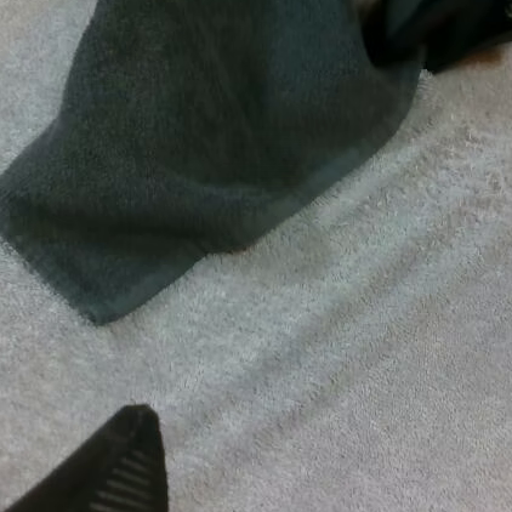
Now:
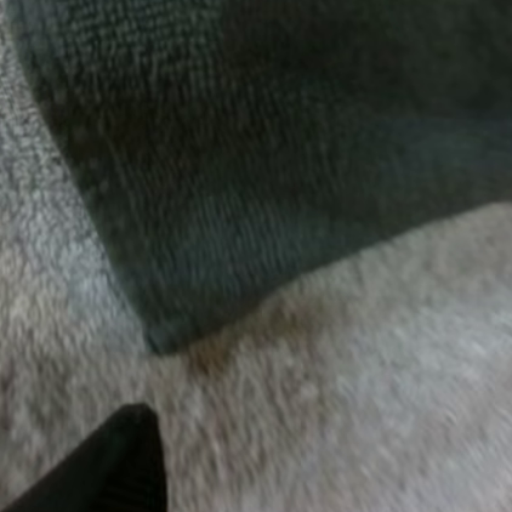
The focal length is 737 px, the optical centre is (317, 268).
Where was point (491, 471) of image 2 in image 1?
[300, 375]
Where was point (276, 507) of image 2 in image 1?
[178, 390]
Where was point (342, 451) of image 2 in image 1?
[213, 364]
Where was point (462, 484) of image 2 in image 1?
[283, 382]
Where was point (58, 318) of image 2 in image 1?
[66, 302]
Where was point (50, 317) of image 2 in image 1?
[62, 302]
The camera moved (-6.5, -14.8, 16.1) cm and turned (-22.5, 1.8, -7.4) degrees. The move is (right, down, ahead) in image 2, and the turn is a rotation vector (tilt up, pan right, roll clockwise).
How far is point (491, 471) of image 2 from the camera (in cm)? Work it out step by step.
In image 1: (300, 375)
Lens distortion: small
With the camera's turn undone = (300, 375) rotated by (22.5, -1.8, 7.4) degrees = (281, 77)
Parallax in y = 77 - 471 = -394 px
Pixels from centre = 77 - 268 = -191 px
Depth = (focal length × move down - pixels from centre × move ahead) / parallax = (737 × (-14.8) - (-191) × 16.1) / (-394) = (-10907.6 - (-3075.1)) / (-394) = -7832.5 / (-394) = 19.9 cm
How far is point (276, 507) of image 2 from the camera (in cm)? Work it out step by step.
In image 1: (178, 390)
Lens distortion: small
With the camera's turn undone = (178, 390) rotated by (22.5, -1.8, 7.4) degrees = (155, 76)
Parallax in y = 76 - 507 = -431 px
Pixels from centre = 76 - 268 = -192 px
Depth = (focal length × move down - pixels from centre × move ahead) / parallax = (737 × (-14.8) - (-192) × 16.1) / (-431) = (-10907.6 - (-3091.2)) / (-431) = -7816.4 / (-431) = 18.1 cm
